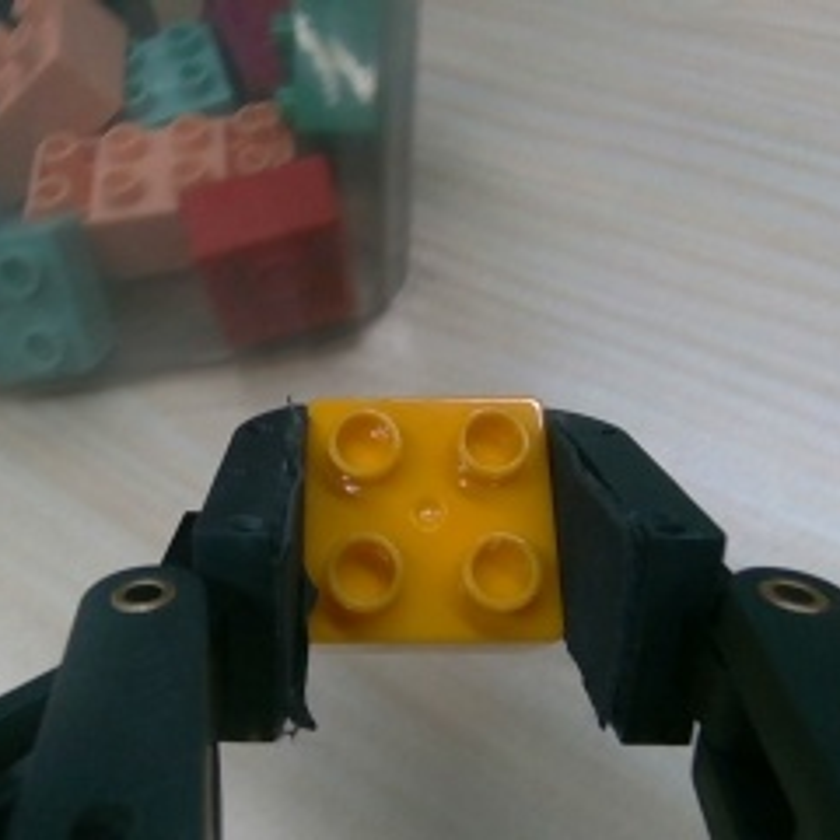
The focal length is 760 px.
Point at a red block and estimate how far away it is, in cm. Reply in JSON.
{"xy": [260, 218], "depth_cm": 15.5}
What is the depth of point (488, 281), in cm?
18.5
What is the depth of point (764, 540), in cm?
14.9
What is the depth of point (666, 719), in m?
0.075
